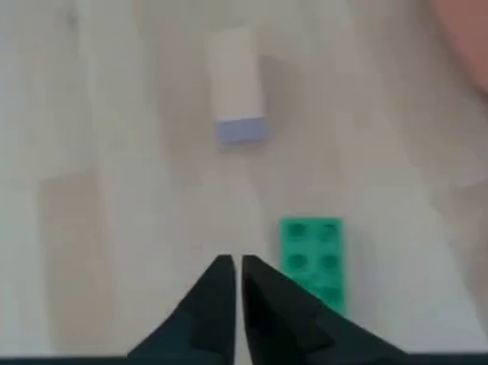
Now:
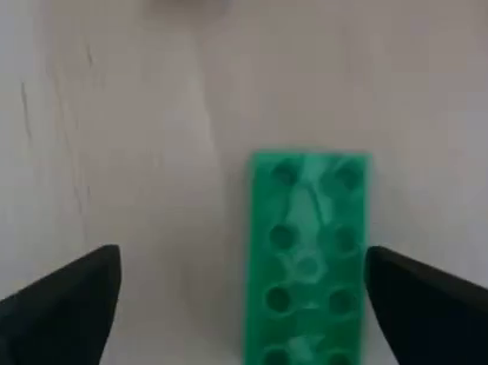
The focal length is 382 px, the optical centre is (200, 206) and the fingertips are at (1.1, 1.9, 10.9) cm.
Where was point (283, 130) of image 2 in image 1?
[296, 206]
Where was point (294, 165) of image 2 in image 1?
[303, 225]
